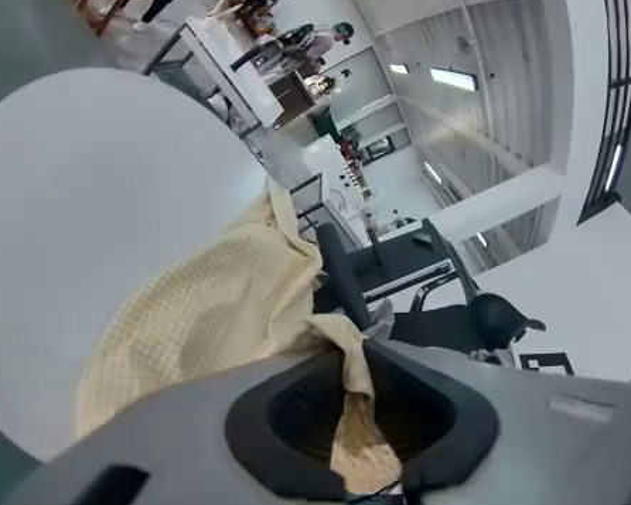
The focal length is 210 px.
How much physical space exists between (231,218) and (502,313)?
0.819 metres

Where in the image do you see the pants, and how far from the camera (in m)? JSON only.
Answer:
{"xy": [205, 311], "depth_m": 0.221}

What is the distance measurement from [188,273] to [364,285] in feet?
3.176

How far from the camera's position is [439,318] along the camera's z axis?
72.9cm

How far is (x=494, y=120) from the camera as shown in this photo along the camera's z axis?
1.844 metres

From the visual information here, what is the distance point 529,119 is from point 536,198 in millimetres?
973

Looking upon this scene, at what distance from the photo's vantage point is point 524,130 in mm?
1430

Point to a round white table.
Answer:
[57, 222]

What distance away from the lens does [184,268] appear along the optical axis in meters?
0.222

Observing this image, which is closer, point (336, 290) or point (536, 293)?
point (336, 290)

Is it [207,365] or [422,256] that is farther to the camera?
[422,256]

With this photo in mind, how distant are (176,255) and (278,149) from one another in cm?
311.5

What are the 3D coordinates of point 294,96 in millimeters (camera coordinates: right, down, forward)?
(-372, -2318, 2767)

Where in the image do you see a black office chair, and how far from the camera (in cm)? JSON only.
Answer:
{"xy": [456, 311], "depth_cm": 74.0}

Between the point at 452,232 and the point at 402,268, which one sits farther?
the point at 452,232

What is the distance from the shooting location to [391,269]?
1083 millimetres

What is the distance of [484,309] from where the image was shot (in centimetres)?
62.1

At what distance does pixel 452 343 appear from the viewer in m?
0.545

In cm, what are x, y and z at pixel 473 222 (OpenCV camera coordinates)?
(122.1, -22.1, 138.4)

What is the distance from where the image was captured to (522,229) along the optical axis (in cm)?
228.7
